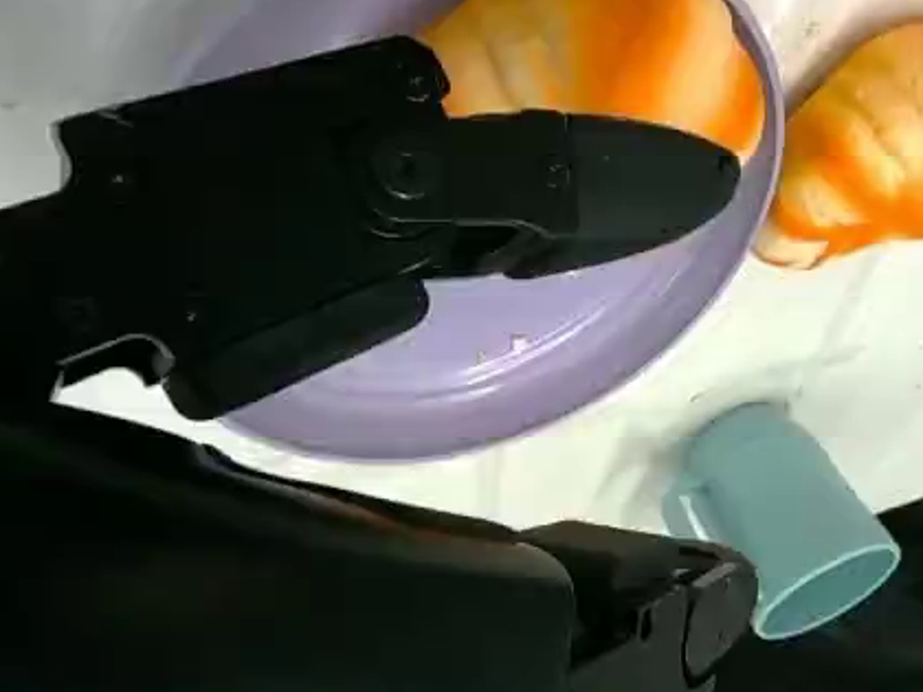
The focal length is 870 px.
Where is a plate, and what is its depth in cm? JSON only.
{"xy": [550, 356], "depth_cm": 32.1}
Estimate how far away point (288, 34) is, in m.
0.195
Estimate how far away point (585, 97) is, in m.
0.194
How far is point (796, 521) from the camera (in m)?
0.390
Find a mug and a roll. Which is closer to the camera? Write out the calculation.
Mug: pixel (790, 521), depth: about 39.1 cm
Roll: pixel (605, 36), depth: about 19.3 cm
Comparison: 19.3 < 39.1
Closer to the camera: roll
